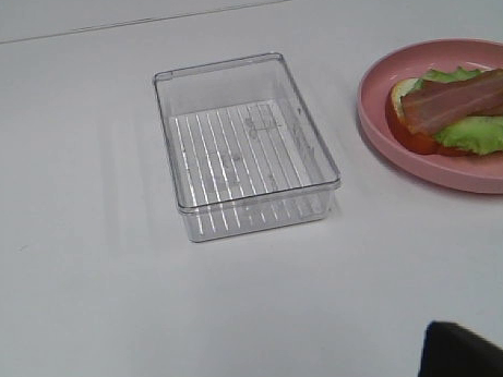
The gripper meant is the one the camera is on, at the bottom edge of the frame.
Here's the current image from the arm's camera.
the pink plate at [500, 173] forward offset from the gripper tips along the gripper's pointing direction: 35 cm.
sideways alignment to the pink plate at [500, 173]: Right: 26 cm.
